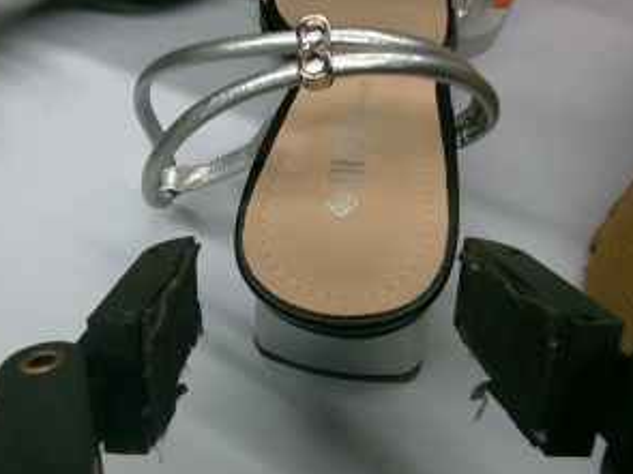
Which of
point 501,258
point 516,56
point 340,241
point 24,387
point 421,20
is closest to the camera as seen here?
point 24,387

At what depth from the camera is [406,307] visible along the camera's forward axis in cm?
10.0

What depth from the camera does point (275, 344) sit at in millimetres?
138

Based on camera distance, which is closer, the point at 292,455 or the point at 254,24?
the point at 292,455

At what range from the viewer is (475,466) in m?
0.129

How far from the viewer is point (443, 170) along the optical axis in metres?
0.120

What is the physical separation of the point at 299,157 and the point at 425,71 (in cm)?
3.8

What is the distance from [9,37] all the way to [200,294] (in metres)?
0.187

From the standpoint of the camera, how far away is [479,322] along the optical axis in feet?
0.288

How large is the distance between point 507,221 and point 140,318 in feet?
0.478

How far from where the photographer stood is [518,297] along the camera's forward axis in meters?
0.076

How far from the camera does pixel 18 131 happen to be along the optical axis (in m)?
0.195

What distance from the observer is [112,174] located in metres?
0.182

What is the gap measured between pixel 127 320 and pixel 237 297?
0.094 meters

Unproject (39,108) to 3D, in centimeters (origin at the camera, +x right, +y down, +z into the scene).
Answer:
(-12.5, -5.8, 20.3)

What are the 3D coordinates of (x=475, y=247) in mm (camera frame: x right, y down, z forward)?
(31, 2, 92)

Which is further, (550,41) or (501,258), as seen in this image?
(550,41)

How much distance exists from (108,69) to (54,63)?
0.029 m

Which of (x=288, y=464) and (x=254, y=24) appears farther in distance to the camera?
(x=254, y=24)

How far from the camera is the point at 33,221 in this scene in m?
0.170

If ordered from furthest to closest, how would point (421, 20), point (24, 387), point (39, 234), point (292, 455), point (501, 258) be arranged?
point (421, 20) → point (39, 234) → point (292, 455) → point (501, 258) → point (24, 387)

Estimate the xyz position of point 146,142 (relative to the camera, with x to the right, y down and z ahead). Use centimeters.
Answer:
(-7.1, -4.0, 19.2)

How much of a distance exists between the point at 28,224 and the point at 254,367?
4.09 inches
